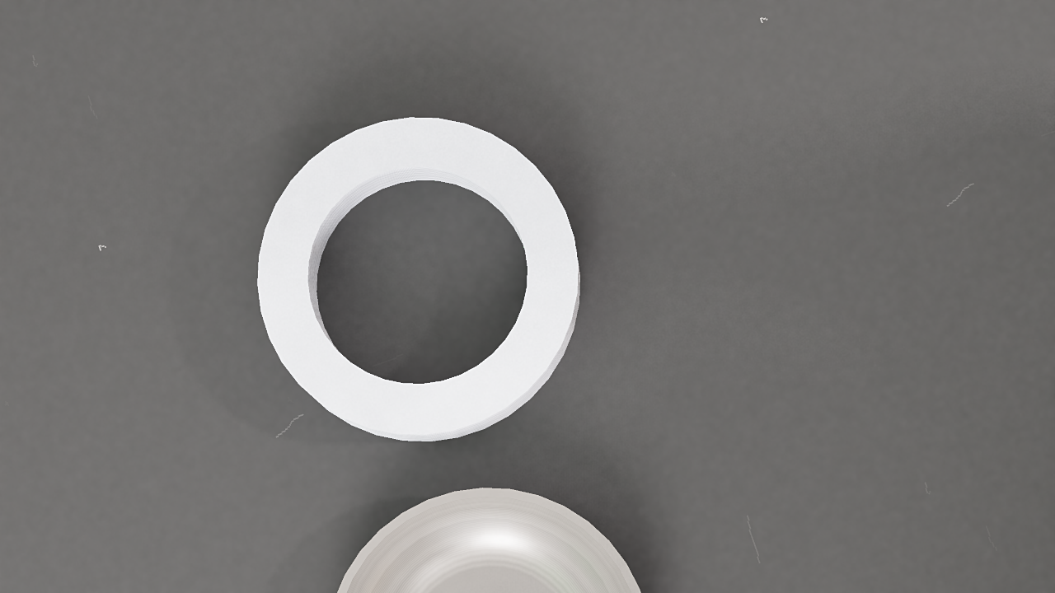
> Guess how far point 578,273 is from the lens. Report lengths in millimeters. Tell me briefly.
The camera is 909 millimetres from point 578,273.
> what depth is point 874,82 at
Report lengths in millimeters. Tell me briefly.
Depth: 937 millimetres.
> What distance separates point 25,289 from the camera? Report lengths in millimeters. Tell me briefly.
Close to 940 millimetres.
> distance from camera to point 964,242? Report lengths in millimeters. Tell me briefly.
Maybe 926 millimetres.
